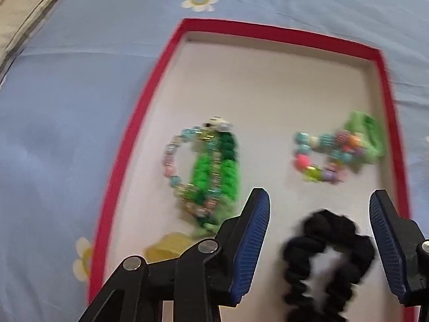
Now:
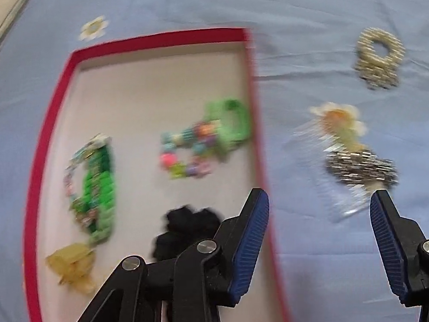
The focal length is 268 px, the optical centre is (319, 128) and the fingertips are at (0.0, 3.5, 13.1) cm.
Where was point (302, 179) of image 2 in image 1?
[421, 199]
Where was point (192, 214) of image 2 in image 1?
[335, 220]
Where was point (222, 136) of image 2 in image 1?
[369, 150]
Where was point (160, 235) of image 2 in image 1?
[295, 237]
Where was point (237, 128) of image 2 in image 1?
[372, 144]
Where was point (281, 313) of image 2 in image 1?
[399, 316]
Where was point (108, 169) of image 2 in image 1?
[233, 158]
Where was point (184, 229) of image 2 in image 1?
[327, 234]
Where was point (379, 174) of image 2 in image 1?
out of view
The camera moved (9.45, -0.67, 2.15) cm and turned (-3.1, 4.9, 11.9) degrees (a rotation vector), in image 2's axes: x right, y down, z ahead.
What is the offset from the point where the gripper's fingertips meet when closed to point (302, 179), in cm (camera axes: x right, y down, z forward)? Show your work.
In image 1: (421, 199)
Lens distortion: too large to triangulate
Depth by eye ≈ 20.9 cm
Right of the camera = (x − centre x) × depth ÷ focal length = (302 − 319) × 20.9 ÷ 268 = -1.3 cm
Down from the camera = (y − centre y) × depth ÷ focal length = (179 − 128) × 20.9 ÷ 268 = 4.0 cm
Offset = (right, down, depth) − fingertips = (-1.3, 4.0, 20.9) − (0.0, 3.5, 13.1) = (-1.3, 0.5, 7.8) cm
Between the fingers? no
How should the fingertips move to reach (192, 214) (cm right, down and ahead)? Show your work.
In image 1: (335, 220)
Lens distortion: too large to triangulate
Depth by eye ≈ 16.2 cm
Right of the camera ≈ -8.6 cm
Down from the camera ≈ 5.8 cm
Offset = (right, down, depth) − fingertips = (-8.6, 5.8, 16.2) − (0.0, 3.5, 13.1) = (-8.6, 2.3, 3.1) cm
Between the fingers? no
